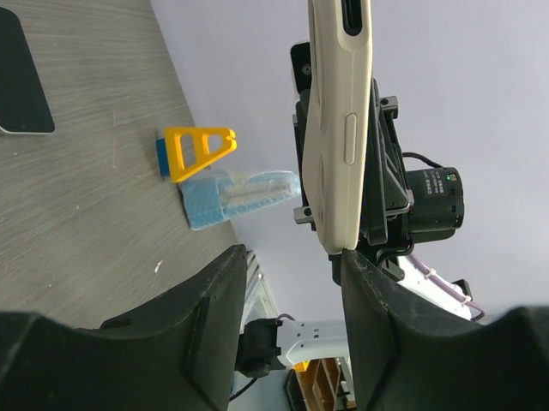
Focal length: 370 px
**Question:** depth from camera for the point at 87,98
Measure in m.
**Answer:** 0.536 meters

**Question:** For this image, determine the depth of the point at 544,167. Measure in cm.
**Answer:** 70.6 centimeters

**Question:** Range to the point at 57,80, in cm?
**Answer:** 49.6 centimeters

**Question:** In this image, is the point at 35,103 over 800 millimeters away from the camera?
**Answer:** no

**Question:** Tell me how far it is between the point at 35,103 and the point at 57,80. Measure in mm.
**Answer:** 63 millimeters

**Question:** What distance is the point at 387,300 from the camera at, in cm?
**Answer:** 8.5 centimeters

